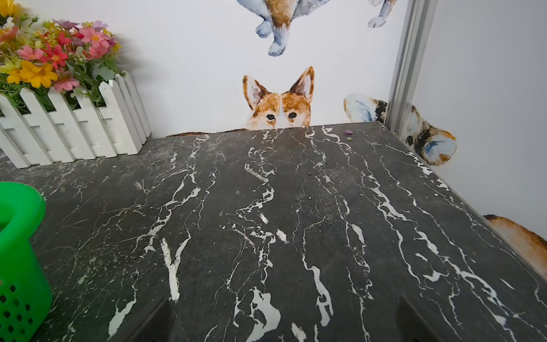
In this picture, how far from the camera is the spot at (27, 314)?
About 18.9cm.
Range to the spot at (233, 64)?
About 46.5cm.
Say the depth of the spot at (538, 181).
About 25.6cm.
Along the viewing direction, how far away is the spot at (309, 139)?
About 45.3cm.
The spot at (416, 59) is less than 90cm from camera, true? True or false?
True.
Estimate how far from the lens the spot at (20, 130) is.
About 40.6cm.
